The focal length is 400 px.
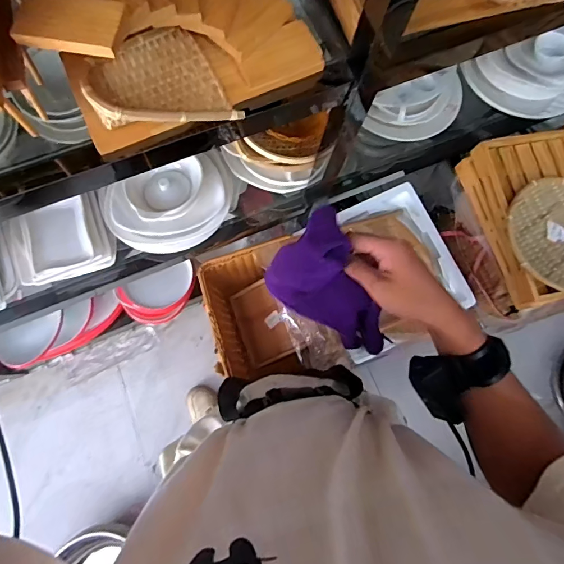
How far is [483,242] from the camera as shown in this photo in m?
0.970

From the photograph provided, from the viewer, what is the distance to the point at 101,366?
1.391 meters

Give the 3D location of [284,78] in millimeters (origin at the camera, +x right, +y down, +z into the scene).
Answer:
(3, -259, 478)

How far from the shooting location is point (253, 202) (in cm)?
134.1

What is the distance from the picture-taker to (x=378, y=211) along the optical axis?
1024mm

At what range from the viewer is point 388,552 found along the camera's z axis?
0.239 meters

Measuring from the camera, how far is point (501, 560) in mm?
235

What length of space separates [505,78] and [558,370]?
3.049ft

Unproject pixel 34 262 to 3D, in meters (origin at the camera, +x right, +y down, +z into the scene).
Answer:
(-0.510, -0.045, 0.804)

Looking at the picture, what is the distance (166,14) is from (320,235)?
0.296 m

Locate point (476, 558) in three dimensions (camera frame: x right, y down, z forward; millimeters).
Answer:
(101, 142, 234)

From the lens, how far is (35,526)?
1.209m

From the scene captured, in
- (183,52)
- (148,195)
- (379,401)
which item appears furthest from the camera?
(148,195)

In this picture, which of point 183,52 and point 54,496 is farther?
point 54,496

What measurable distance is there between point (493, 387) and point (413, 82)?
0.698 metres

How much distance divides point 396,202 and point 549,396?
0.936 metres

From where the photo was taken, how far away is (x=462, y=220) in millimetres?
1008

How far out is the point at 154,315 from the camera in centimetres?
127.5

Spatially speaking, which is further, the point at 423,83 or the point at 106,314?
the point at 106,314

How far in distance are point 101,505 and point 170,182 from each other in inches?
42.58

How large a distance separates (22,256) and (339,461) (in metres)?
0.806

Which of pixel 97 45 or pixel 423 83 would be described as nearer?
pixel 97 45

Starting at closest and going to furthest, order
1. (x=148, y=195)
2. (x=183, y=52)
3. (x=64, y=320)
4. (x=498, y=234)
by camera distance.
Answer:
(x=183, y=52) < (x=148, y=195) < (x=498, y=234) < (x=64, y=320)
